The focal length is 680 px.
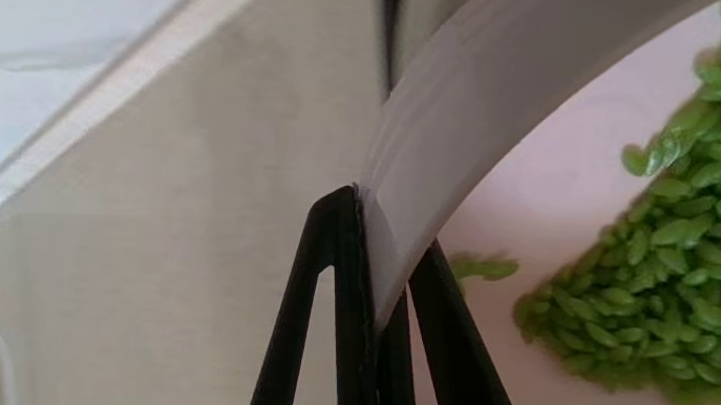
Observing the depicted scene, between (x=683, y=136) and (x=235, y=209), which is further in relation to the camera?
(x=235, y=209)

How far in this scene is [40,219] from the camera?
781 millimetres

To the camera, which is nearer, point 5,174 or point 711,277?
point 711,277

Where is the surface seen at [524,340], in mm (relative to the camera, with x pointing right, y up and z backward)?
(41, -36, -177)

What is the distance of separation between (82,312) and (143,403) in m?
0.15

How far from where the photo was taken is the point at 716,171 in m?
0.16

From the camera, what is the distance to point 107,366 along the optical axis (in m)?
0.69

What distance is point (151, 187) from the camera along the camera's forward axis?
640 mm

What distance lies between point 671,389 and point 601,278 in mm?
30

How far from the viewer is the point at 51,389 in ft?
2.53

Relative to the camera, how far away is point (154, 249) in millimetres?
639

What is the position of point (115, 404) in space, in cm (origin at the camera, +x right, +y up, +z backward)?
(-25.5, -21.2, -68.0)

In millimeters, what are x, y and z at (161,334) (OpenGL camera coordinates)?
(-190, -126, -630)

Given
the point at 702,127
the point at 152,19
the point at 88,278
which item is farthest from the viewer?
the point at 88,278

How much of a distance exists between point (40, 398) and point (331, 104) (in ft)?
1.85

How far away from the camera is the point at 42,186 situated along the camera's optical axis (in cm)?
77.4

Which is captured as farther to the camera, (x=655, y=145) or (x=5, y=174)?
(x=5, y=174)

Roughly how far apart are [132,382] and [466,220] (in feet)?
1.91

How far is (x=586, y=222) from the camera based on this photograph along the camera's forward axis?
0.17 metres

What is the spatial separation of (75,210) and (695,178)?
0.69 meters

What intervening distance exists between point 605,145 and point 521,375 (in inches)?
2.32

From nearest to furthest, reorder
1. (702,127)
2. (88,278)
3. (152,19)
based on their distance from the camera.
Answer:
(702,127)
(152,19)
(88,278)

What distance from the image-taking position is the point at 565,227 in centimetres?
17.5
